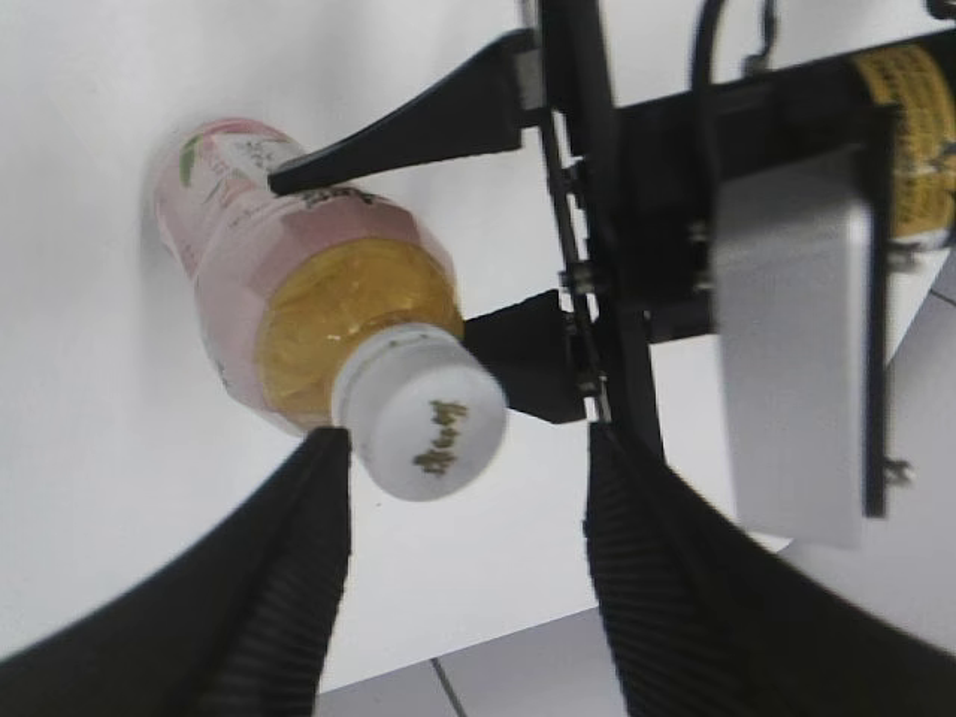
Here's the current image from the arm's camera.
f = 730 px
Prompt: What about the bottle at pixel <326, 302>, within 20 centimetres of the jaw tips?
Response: Yes.

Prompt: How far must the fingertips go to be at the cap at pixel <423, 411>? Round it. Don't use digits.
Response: Three centimetres.

